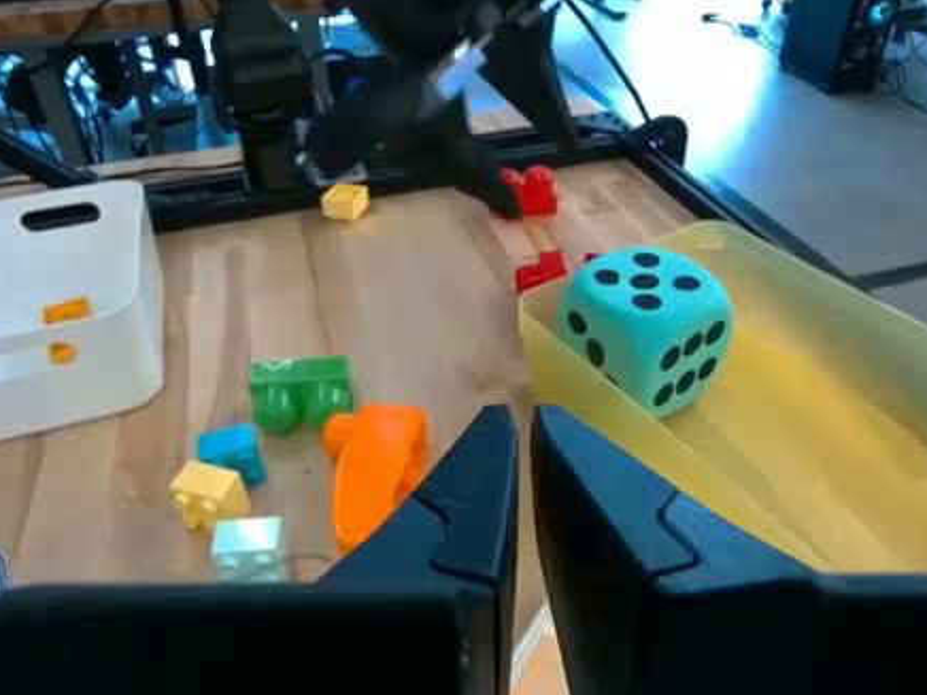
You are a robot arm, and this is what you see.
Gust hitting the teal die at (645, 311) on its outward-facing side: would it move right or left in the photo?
left

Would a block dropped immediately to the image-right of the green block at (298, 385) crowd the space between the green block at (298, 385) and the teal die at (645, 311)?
yes

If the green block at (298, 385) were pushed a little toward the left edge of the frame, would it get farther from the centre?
yes

